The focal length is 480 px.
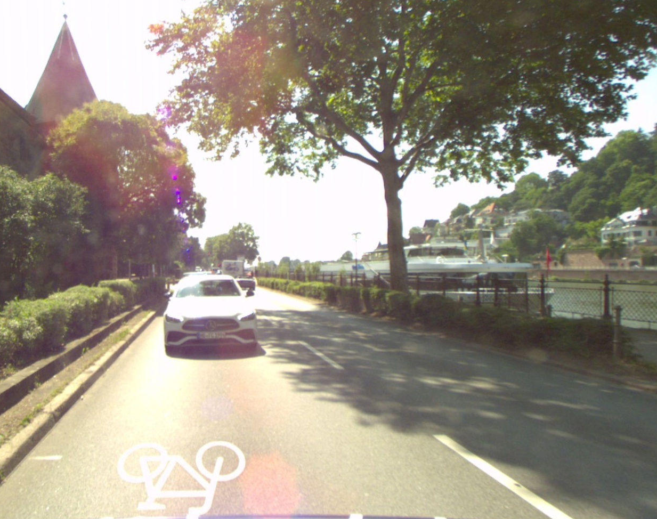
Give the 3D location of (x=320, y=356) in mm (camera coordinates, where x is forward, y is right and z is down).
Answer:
(9345, -223, 1825)

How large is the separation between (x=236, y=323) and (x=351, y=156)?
47.9 feet

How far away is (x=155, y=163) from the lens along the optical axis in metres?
23.5

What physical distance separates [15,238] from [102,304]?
20.2 feet

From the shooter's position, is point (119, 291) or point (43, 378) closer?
point (43, 378)

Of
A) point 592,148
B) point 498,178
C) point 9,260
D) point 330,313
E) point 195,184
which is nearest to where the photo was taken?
point 9,260

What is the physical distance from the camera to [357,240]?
104 feet

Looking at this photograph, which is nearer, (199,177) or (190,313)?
(190,313)

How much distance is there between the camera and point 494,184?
28.7m

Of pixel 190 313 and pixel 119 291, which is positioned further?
pixel 119 291

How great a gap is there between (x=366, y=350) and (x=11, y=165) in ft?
62.0

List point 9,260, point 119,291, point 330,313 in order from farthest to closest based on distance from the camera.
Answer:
point 330,313, point 9,260, point 119,291

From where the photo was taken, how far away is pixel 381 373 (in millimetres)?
8298

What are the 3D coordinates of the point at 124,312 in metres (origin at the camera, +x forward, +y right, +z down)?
(13.27, -5.96, 1.56)

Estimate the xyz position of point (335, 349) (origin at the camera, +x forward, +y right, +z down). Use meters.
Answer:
(10.45, 0.05, 1.86)

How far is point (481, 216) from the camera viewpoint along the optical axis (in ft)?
150

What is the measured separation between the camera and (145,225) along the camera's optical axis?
22.6 m

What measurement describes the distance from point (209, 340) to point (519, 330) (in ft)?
19.5

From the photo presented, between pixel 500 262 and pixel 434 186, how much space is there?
15795 millimetres

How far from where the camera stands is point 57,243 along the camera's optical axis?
52.5ft

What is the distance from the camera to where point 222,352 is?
9.52 meters

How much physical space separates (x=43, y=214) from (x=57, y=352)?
35.2 feet

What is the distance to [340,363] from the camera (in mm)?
8939
